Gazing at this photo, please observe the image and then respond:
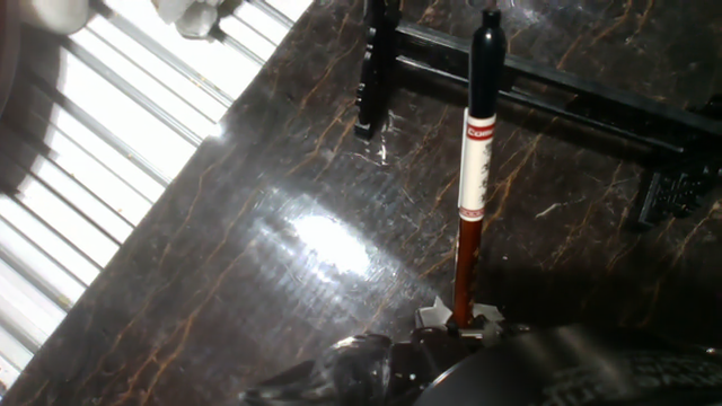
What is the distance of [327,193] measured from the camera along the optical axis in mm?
444

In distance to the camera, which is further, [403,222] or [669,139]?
[403,222]

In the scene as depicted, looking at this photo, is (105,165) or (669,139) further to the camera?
(105,165)

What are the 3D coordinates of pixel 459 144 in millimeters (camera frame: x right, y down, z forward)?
(80, -54, 445)

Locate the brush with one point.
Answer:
(472, 169)

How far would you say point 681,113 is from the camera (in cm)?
31.5

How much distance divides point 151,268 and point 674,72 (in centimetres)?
48.1

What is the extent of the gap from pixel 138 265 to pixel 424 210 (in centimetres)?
25.2

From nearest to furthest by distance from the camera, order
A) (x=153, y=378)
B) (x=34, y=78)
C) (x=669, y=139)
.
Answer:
(x=669, y=139)
(x=153, y=378)
(x=34, y=78)

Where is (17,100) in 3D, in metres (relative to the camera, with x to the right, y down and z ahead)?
(-0.321, -0.097, 0.468)

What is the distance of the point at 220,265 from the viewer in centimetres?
44.1

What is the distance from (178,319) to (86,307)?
0.268ft

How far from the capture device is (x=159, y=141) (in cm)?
45.7

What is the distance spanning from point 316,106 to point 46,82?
25.0 cm

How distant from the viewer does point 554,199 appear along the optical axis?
1.426 ft

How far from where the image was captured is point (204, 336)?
17.12 inches

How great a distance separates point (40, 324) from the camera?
0.443 m

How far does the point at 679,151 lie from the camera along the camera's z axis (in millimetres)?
362
